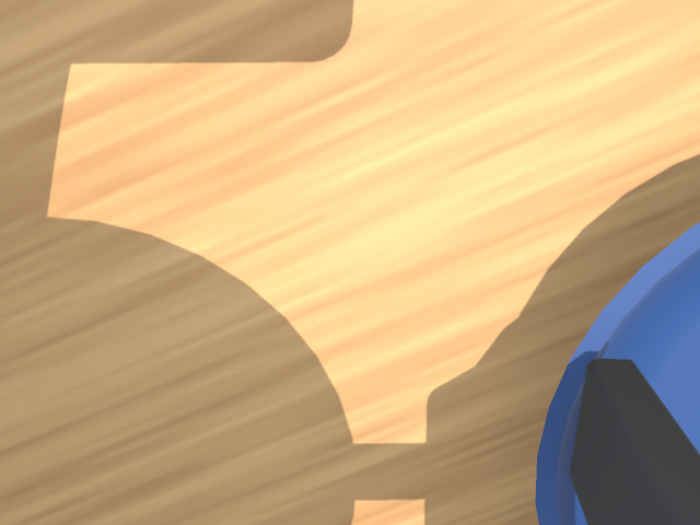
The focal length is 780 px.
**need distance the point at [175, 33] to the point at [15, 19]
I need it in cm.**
The point at [175, 33] and the point at [15, 19] are 2.1 centimeters apart.

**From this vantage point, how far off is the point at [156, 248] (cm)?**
The range from the camera to the point at [156, 248] is 11.4 centimeters.

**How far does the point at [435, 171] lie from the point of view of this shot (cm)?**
Seen from the camera, the point at [435, 171] lies at a depth of 11.2 centimeters.

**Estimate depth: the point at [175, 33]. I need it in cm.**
Relative to the camera, the point at [175, 33] sits at a depth of 10.4 centimeters.

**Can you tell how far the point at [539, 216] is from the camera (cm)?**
Looking through the camera, the point at [539, 216] is about 11.4 centimeters away.

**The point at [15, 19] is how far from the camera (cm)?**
By my estimate, the point at [15, 19] is 10.3 centimeters from the camera.

